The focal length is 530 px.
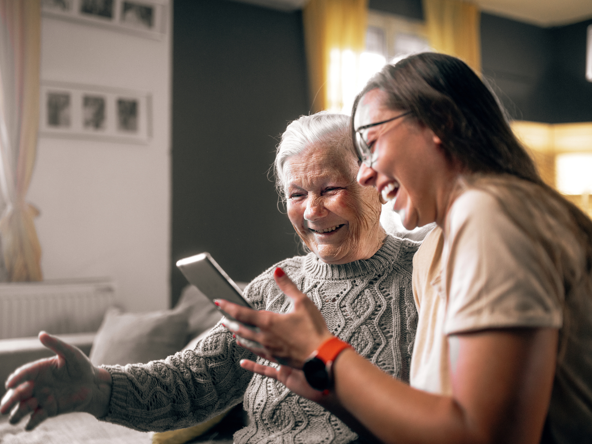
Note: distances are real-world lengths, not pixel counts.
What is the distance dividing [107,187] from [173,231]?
59 centimetres

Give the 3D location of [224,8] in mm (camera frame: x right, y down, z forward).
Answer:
(-563, -1682, 4144)

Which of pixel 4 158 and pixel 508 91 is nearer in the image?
pixel 4 158

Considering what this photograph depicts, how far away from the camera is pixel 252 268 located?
429 cm

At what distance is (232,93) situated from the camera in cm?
419

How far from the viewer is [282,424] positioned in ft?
3.67

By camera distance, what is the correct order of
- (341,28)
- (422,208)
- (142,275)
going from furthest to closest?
1. (341,28)
2. (142,275)
3. (422,208)

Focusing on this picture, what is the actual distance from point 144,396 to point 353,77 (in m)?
4.00

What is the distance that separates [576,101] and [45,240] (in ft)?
18.9

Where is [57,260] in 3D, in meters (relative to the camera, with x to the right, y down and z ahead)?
(-1.58, 0.25, 3.46)

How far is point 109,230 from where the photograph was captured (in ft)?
12.0

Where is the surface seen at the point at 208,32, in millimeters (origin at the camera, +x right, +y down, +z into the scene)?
(-677, -1468, 4078)

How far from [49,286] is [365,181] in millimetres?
2955

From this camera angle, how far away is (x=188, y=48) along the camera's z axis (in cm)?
398

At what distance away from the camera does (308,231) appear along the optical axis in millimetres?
1327

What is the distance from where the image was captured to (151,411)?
3.72 feet

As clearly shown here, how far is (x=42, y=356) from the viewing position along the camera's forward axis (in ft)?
7.93

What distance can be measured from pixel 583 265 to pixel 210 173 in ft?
11.7

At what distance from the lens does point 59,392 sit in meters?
0.95

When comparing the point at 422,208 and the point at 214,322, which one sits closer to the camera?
the point at 422,208

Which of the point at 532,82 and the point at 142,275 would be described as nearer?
the point at 142,275

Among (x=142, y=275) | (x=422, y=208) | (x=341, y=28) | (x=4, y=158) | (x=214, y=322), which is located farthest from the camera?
(x=341, y=28)

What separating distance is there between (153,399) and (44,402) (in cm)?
27
